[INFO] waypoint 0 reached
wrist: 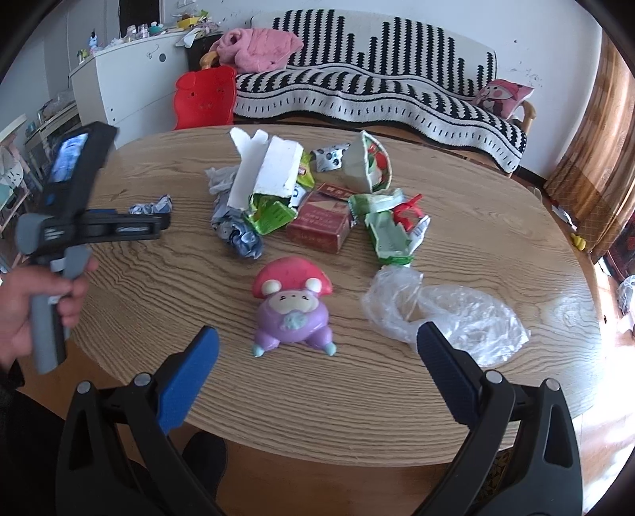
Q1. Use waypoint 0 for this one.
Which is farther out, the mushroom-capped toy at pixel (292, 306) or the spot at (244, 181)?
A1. spot at (244, 181)

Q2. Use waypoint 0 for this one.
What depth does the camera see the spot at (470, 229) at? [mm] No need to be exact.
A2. 291

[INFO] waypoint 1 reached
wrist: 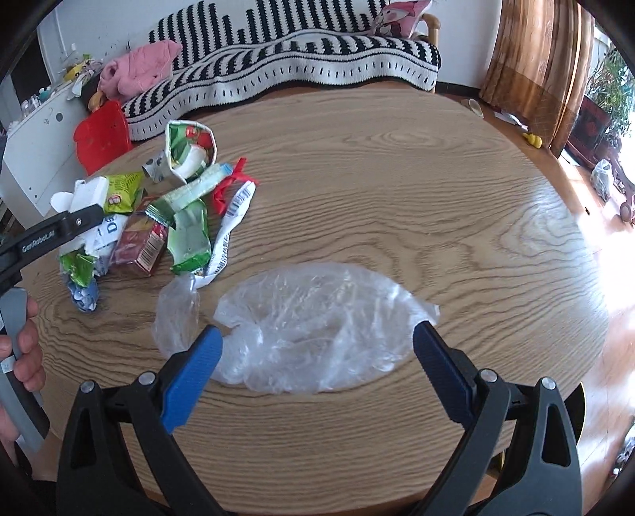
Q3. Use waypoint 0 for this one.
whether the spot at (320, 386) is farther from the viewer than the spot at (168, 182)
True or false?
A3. False.

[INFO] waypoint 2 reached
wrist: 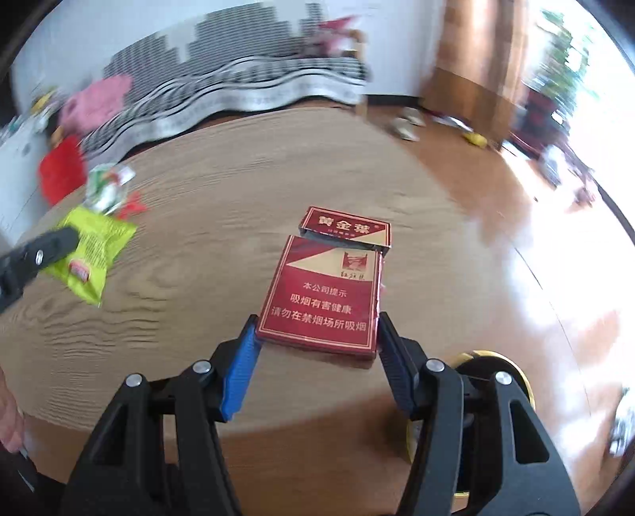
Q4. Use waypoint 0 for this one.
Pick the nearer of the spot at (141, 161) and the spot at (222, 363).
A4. spot at (222, 363)

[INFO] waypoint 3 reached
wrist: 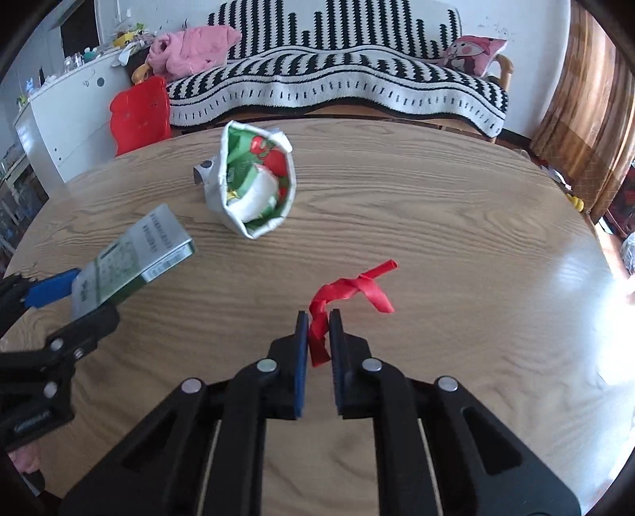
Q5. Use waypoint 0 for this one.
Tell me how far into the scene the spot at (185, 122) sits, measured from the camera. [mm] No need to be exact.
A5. 902

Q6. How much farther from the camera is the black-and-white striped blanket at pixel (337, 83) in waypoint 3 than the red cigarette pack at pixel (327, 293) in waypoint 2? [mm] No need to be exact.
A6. 553

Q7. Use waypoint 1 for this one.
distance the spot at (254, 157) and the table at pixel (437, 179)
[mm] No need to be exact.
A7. 202

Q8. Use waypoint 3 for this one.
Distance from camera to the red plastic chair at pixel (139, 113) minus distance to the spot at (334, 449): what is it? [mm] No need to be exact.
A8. 585

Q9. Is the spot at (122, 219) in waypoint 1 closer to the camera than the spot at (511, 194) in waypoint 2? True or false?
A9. True.

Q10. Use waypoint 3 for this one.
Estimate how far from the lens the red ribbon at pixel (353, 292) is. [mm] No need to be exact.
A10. 128

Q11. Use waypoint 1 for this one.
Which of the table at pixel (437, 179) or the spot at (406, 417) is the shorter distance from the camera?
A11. spot at (406, 417)

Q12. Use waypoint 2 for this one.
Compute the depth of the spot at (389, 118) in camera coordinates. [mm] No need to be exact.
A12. 1488

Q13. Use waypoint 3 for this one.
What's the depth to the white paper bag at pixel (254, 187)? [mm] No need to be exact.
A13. 165

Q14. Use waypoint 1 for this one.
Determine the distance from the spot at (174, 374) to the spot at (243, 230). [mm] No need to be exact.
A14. 148

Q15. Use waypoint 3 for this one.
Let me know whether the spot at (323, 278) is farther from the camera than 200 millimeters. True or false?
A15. False.

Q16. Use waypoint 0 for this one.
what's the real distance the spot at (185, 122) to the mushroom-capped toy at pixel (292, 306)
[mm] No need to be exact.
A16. 1180

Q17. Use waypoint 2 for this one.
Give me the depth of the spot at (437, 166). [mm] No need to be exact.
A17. 1085

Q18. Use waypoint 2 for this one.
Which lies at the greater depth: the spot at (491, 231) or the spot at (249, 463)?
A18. spot at (491, 231)

